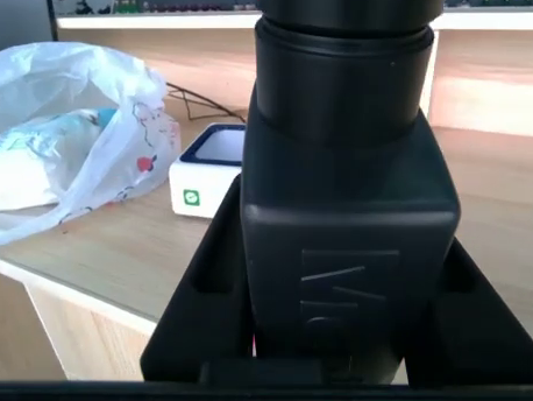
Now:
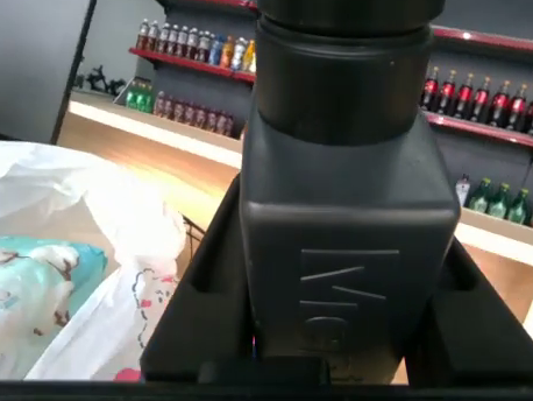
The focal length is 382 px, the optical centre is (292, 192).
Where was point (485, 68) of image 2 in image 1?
out of view
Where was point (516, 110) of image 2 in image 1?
out of view
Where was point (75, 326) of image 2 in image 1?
[102, 135]
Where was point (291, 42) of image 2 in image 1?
on the gripper
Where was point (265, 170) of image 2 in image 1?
on the gripper
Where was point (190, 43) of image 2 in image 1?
out of view
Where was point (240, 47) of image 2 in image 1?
out of view
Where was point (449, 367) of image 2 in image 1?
on the gripper
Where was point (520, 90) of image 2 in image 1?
out of view
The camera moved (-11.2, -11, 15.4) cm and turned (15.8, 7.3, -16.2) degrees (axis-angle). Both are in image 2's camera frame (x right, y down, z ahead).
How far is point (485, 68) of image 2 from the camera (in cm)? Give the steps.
Match in image 1: out of view, so can't triangulate
Depth ≈ 187.5 cm
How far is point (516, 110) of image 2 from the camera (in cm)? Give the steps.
Match in image 1: out of view, so can't triangulate
Depth ≈ 173.2 cm
